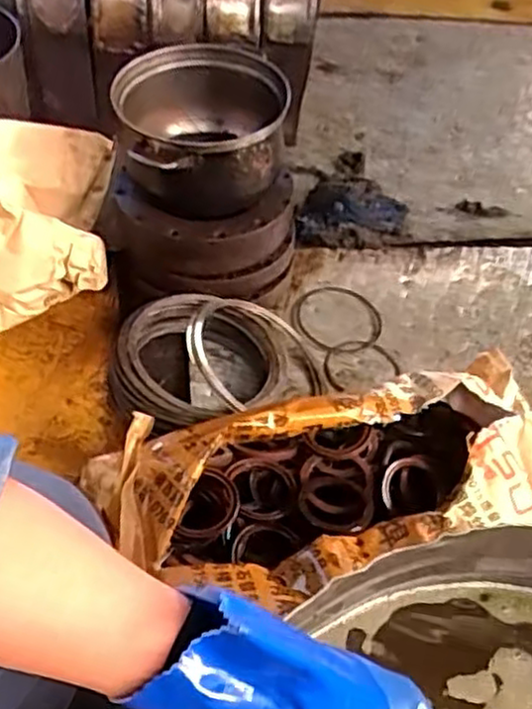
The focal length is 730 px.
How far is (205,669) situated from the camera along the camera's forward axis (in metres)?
0.316

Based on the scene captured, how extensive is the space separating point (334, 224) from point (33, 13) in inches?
21.38

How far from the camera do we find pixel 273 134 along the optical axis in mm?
885

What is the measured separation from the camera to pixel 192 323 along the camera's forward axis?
0.967 meters

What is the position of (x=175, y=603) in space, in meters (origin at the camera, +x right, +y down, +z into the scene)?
(-0.044, 0.121, 0.341)

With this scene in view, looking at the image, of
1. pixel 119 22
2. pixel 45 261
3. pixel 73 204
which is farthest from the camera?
pixel 119 22

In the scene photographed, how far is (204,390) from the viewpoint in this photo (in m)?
0.916

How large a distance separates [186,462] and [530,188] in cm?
83.0

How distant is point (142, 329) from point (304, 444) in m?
0.295

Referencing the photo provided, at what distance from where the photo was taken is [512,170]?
129.2cm

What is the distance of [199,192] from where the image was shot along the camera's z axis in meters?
0.924

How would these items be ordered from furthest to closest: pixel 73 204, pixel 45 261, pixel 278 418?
pixel 73 204, pixel 45 261, pixel 278 418

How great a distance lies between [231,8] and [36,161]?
426mm

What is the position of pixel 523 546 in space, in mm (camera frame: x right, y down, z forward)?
(176, 131, 486)

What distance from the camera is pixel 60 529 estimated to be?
0.346 metres

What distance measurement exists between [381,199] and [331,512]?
1.859 feet

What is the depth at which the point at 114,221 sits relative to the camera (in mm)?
1067

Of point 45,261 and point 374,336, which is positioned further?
point 374,336

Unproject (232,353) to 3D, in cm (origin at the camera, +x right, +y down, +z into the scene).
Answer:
(-4.4, 0.2, 96.9)

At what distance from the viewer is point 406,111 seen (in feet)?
4.572

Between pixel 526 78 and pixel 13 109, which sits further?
pixel 526 78

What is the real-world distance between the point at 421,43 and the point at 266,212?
2.392 feet

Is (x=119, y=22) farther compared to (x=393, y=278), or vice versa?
(x=119, y=22)
